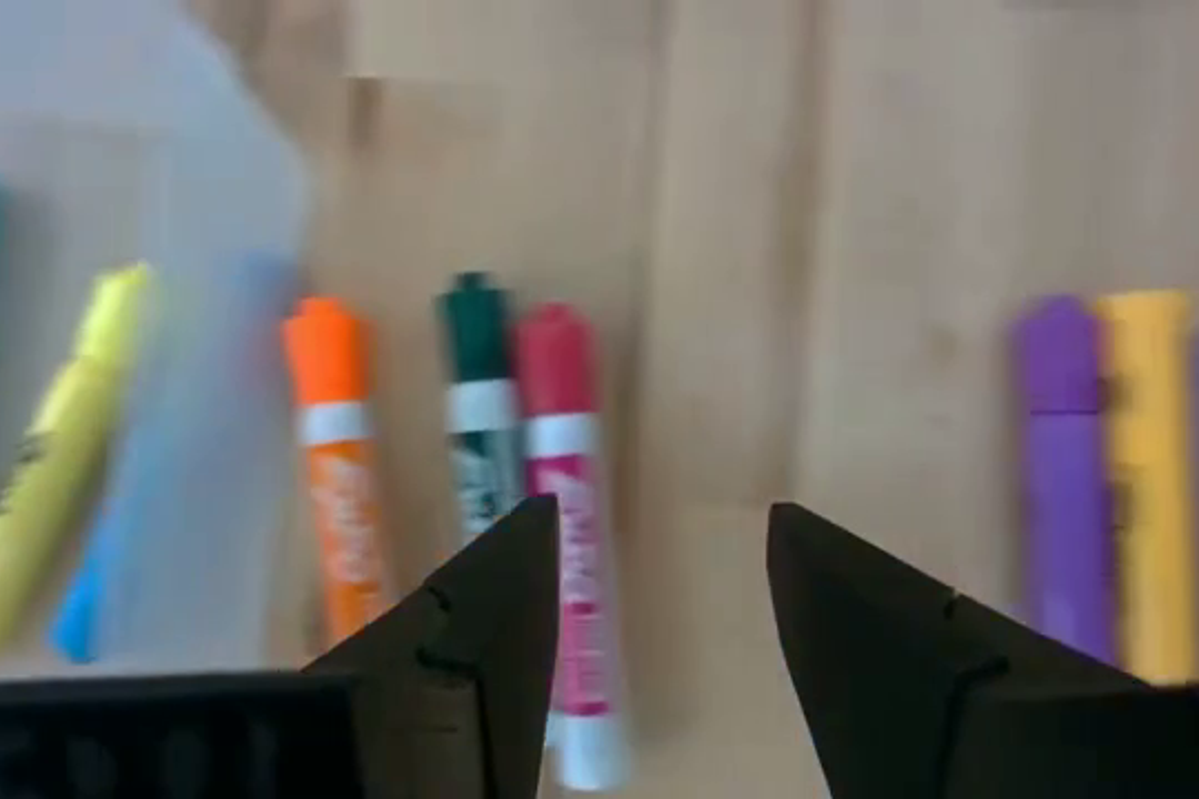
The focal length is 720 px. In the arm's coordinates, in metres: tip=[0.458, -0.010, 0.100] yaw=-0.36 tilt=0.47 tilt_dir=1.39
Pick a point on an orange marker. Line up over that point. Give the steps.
Orange marker: at (325, 336)
Going straight down, the gripper lands at: (673, 514)
Offset right in the picture ≈ -0.090 m
Offset up in the picture ≈ 0.045 m
Picture right, in the arm's axes = (cos(yaw), sin(yaw)) = (cos(-0.36), sin(-0.36)) = (0.936, -0.352)
Picture up, in the arm's axes = (-sin(yaw), cos(yaw)) = (0.352, 0.936)
Move = offset right * picture right + offset up * picture up = -0.090 * (0.936, -0.352) + 0.045 * (0.352, 0.936) = (-0.068, 0.074) m
Target = tip + move = (0.458, -0.010) + (-0.068, 0.074) = (0.390, 0.064) m
Distance to move = sqrt((-0.068)^2 + 0.074^2) = 0.100 m
Lined up before moving (within 0.02 m)? 0.100 >= 0.02, so no
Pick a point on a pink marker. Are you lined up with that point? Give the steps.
Pink marker: at (551, 336)
Going straight down, the gripper lands at: (673, 514)
Offset right in the picture ≈ -0.030 m
Offset up in the picture ≈ 0.044 m
Picture right, in the arm's axes = (cos(yaw), sin(yaw)) = (cos(-0.36), sin(-0.36)) = (0.936, -0.352)
Picture up, in the arm's axes = (-sin(yaw), cos(yaw)) = (0.352, 0.936)
Move = offset right * picture right + offset up * picture up = -0.030 * (0.936, -0.352) + 0.044 * (0.352, 0.936) = (-0.013, 0.052) m
Target = tip + move = (0.458, -0.010) + (-0.013, 0.052) = (0.445, 0.042) m
Distance to move = sqrt((-0.013)^2 + 0.052^2) = 0.054 m
Lined up (within 0.02 m)? 0.054 >= 0.02, so no
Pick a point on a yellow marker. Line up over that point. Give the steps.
Yellow marker: at (9, 551)
Going straight down, the gripper lands at: (673, 514)
Offset right in the picture ≈ -0.173 m
Offset up in the picture ≈ -0.009 m
Picture right, in the arm's axes = (cos(yaw), sin(yaw)) = (cos(-0.36), sin(-0.36)) = (0.936, -0.352)
Picture up, in the arm's axes = (-sin(yaw), cos(yaw)) = (0.352, 0.936)
Move = offset right * picture right + offset up * picture up = -0.173 * (0.936, -0.352) + (-0.009) * (0.352, 0.936) = (-0.165, 0.052) m
Target = tip + move = (0.458, -0.010) + (-0.165, 0.052) = (0.293, 0.042) m
Distance to move = sqrt((-0.165)^2 + 0.052^2) = 0.173 m
Lined up before moving (within 0.02 m)? 0.173 >= 0.02, so no
